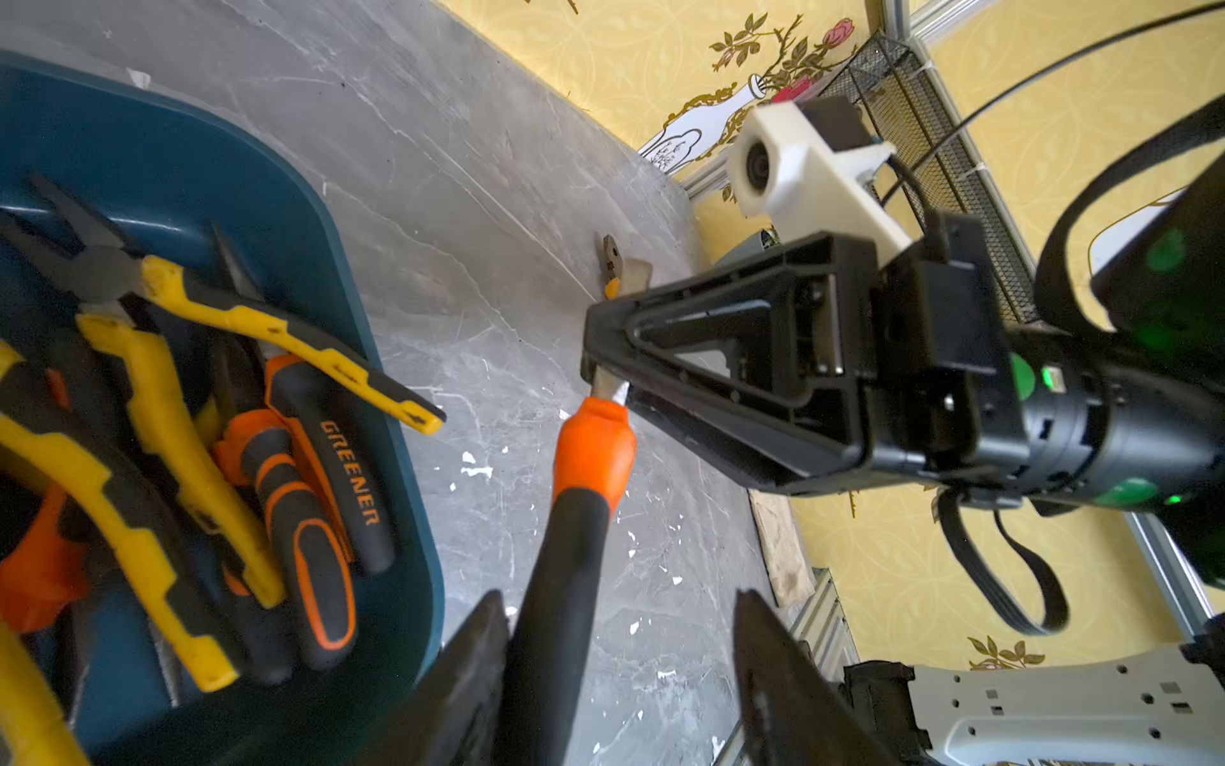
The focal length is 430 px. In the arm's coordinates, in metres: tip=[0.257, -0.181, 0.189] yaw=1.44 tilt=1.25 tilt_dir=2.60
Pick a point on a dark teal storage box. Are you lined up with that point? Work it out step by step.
Dark teal storage box: pixel (159, 163)
Going straight down, the gripper lands at: (311, 645)
Gap right in the picture: about -0.126 m
Gap up in the picture: about 0.156 m
Picture right, in the arm's axes = (cos(yaw), sin(yaw)) = (cos(1.44), sin(1.44)) = (0.130, 0.991)
Picture up, in the arm's axes = (-sin(yaw), cos(yaw)) = (-0.991, 0.130)
Move = gap right * picture right + gap up * picture up = -0.126 * (0.130, 0.991) + 0.156 * (-0.991, 0.130) = (-0.171, -0.105) m
New position = tip + move = (0.257, -0.181) + (-0.171, -0.105) = (0.086, -0.286) m
Length of the move = sqrt((-0.171)^2 + (-0.105)^2) = 0.201 m
Lined up (within 0.02 m)? 0.201 >= 0.02, so no
